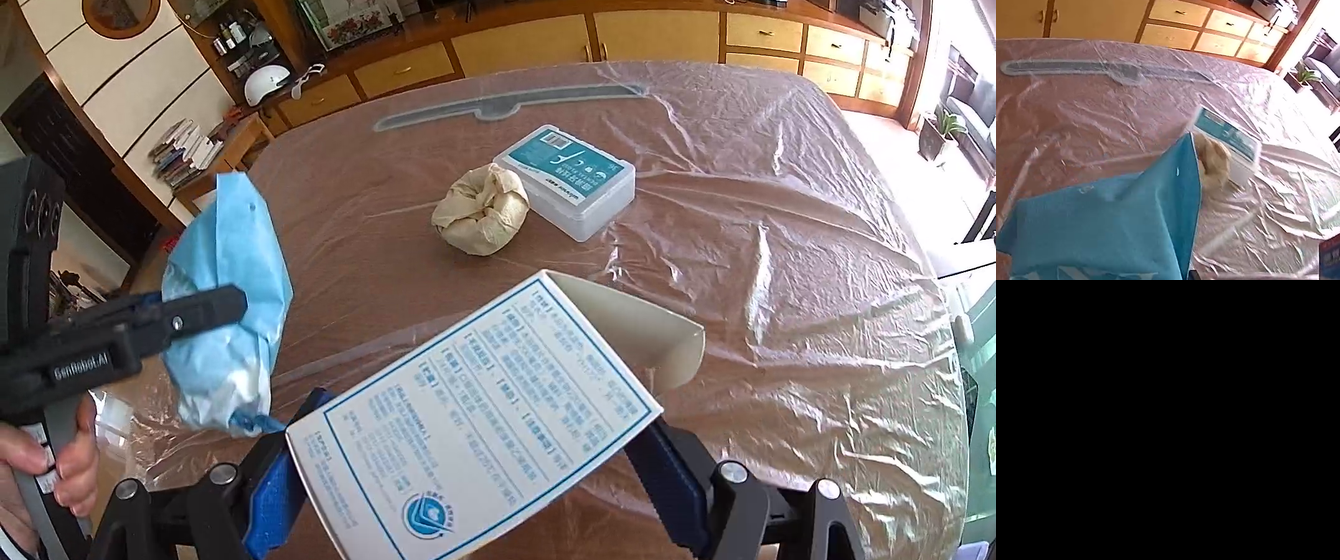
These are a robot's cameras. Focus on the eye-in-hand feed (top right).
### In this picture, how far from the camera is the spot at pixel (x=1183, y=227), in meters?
It's about 0.095 m away.

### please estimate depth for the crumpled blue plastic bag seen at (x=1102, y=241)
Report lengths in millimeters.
Roughly 76 mm.

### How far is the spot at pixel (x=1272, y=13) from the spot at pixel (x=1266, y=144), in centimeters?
Best guess: 224.7 cm.

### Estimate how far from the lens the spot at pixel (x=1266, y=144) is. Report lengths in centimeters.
Approximately 35.9 cm.

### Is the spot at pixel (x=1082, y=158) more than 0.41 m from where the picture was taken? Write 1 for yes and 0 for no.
0

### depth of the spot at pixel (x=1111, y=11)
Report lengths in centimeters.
The spot at pixel (x=1111, y=11) sits about 161.3 cm away.

